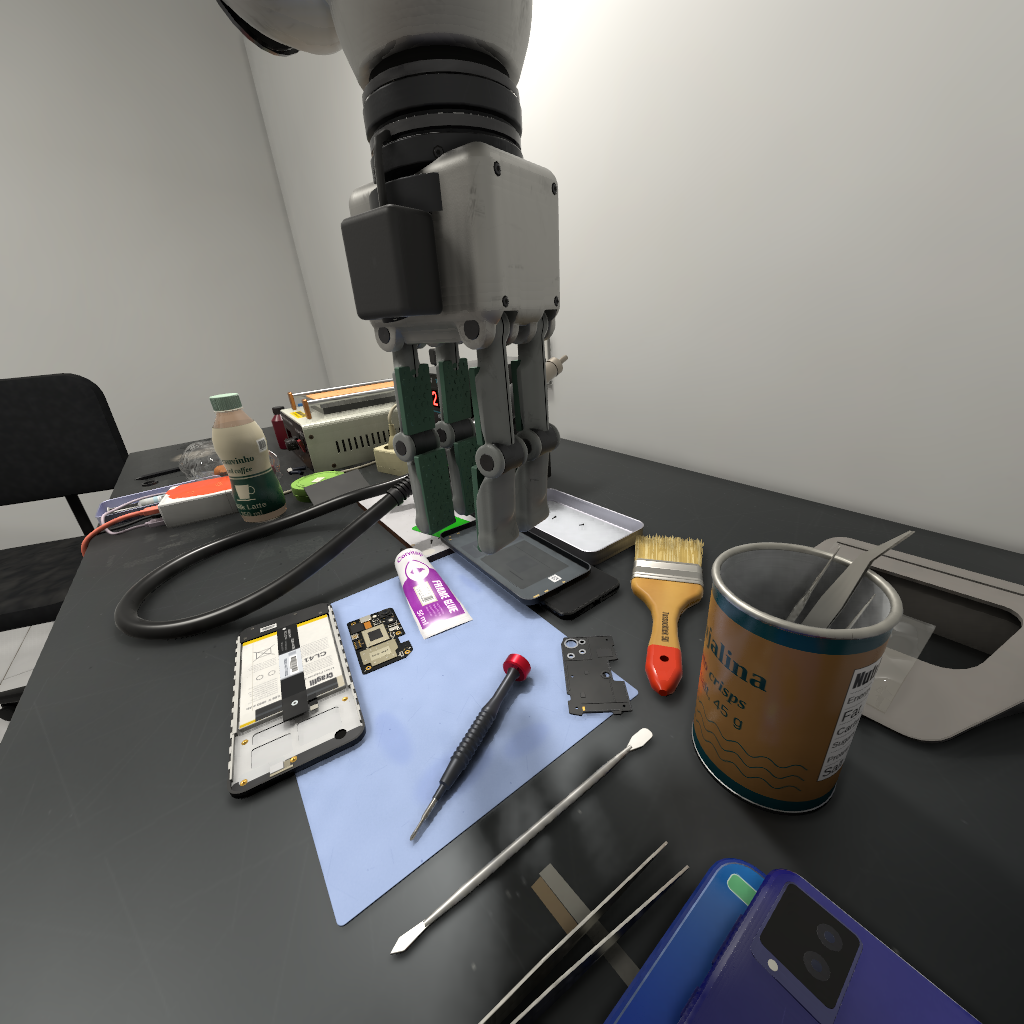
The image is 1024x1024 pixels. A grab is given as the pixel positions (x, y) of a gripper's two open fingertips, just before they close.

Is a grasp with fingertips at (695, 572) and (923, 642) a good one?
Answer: Yes

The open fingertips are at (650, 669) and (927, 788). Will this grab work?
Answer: No

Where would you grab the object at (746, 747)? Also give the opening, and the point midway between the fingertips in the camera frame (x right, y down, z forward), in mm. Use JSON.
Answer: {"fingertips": [[690, 571], [931, 634]], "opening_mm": 90, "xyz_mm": [126, 39, 192]}

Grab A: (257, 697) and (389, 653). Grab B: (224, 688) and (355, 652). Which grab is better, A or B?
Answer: B

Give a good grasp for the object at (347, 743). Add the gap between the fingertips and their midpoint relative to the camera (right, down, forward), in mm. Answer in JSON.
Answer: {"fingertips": [[221, 708], [357, 654]], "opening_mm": 90, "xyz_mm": [-156, 120, 308]}

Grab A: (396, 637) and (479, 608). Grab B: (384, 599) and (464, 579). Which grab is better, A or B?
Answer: B

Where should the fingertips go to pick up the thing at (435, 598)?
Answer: [[394, 602], [456, 581]]

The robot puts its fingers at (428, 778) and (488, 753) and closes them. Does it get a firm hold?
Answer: No

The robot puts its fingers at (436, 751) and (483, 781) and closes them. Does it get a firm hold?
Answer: Yes

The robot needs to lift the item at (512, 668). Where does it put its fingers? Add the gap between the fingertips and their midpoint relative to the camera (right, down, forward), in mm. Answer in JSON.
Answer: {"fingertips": [[453, 731], [501, 750]], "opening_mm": 32, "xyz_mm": [-20, 133, 251]}

